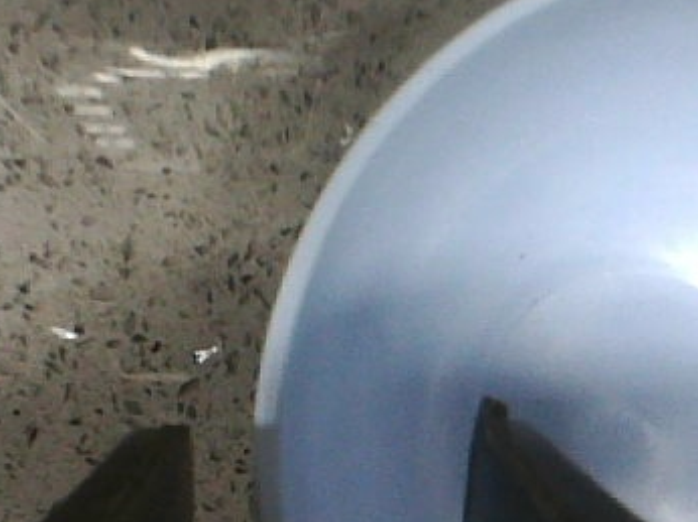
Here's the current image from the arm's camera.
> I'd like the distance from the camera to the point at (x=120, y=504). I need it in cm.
9.4 cm
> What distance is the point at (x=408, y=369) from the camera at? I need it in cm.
15.4 cm
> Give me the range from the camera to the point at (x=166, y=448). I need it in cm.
10.8 cm
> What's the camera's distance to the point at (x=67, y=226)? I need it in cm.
17.1 cm
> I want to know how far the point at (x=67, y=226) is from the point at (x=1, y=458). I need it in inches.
1.6 in
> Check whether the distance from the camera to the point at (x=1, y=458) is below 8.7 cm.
Nope
